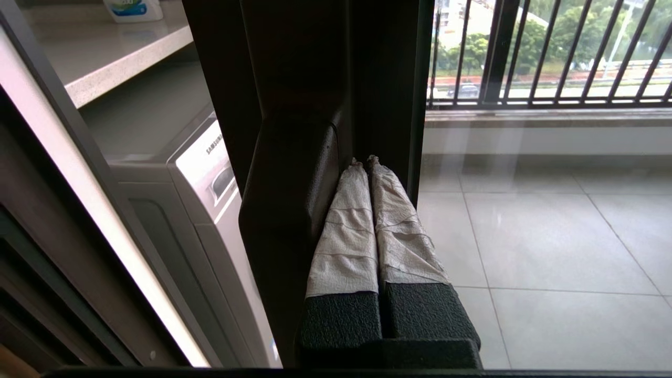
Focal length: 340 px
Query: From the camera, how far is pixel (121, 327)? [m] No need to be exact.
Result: 0.3 metres
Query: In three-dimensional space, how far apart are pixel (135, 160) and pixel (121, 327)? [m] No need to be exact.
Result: 0.3 metres
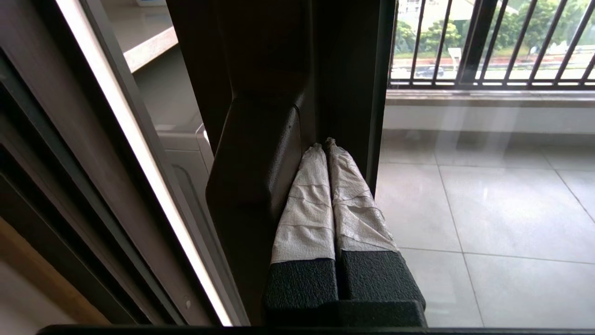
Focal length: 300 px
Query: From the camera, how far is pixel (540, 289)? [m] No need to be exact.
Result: 1.3 metres
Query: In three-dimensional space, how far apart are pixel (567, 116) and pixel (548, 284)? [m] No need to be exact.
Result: 1.3 metres
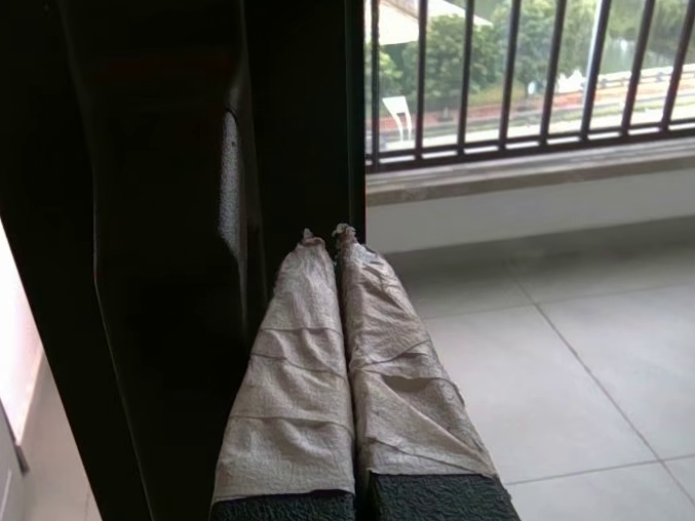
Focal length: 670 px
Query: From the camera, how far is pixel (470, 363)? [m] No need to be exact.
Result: 1.9 metres
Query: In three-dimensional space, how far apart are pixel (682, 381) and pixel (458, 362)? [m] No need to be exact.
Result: 0.6 metres
